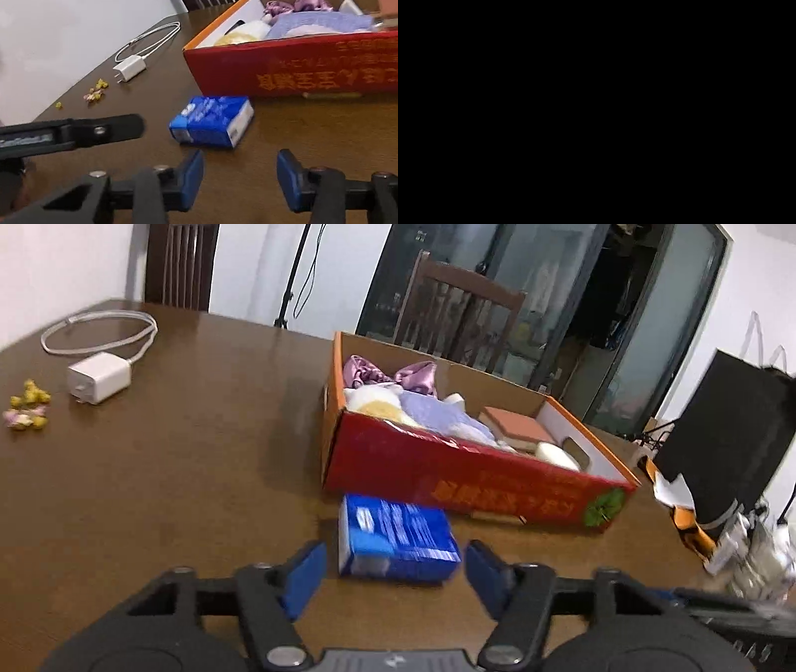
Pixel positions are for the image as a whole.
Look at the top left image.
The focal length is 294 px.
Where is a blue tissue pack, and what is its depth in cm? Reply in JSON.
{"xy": [213, 121], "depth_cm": 27.7}
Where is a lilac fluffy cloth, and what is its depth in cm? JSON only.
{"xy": [321, 23], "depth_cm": 35.5}
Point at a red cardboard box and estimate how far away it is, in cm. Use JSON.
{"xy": [341, 71], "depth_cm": 26.4}
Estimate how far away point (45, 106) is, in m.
0.610
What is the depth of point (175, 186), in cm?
9.5
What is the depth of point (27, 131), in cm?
14.6
